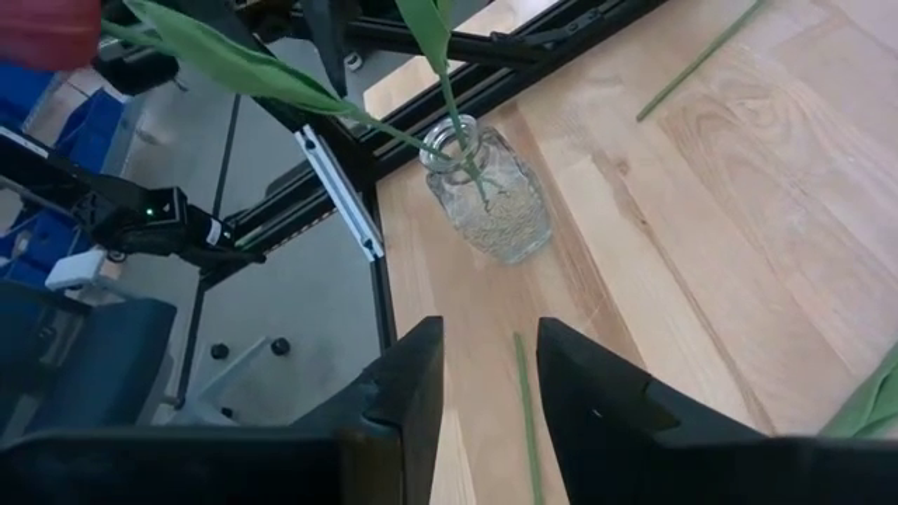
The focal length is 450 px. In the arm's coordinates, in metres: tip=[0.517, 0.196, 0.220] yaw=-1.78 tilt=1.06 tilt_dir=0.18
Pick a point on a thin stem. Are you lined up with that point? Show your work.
Thin stem: pixel (526, 400)
Going straight down, the gripper lands at: (682, 458)
Offset right in the image ≈ -0.091 m
Offset up in the image ≈ 0.046 m
Image right, in the arm's axes = (cos(yaw), sin(yaw)) = (cos(-1.78), sin(-1.78)) = (-0.208, -0.978)
Image up, in the arm's axes = (-sin(yaw), cos(yaw)) = (0.978, -0.208)
Move = offset right * image right + offset up * image up = -0.091 * (-0.208, -0.978) + 0.046 * (0.978, -0.208) = (0.064, 0.079) m
Target = tip + move = (0.517, 0.196) + (0.064, 0.079) = (0.581, 0.275) m
Distance to move = sqrt(0.064^2 + 0.079^2) = 0.102 m
Lined up (within 0.02 m)? 0.102 >= 0.02, so no
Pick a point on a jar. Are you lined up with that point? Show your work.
Jar: pixel (491, 198)
Going straight down, the gripper lands at: (682, 458)
Offset right in the image ≈ -0.062 m
Offset up in the image ≈ 0.157 m
Image right, in the arm's axes = (cos(yaw), sin(yaw)) = (cos(-1.78), sin(-1.78)) = (-0.208, -0.978)
Image up, in the arm's axes = (-sin(yaw), cos(yaw)) = (0.978, -0.208)
Move = offset right * image right + offset up * image up = -0.062 * (-0.208, -0.978) + 0.157 * (0.978, -0.208) = (0.166, 0.028) m
Target = tip + move = (0.517, 0.196) + (0.166, 0.028) = (0.683, 0.224) m
Distance to move = sqrt(0.166^2 + 0.028^2) = 0.168 m
Lined up (within 0.02 m)? 0.168 >= 0.02, so no
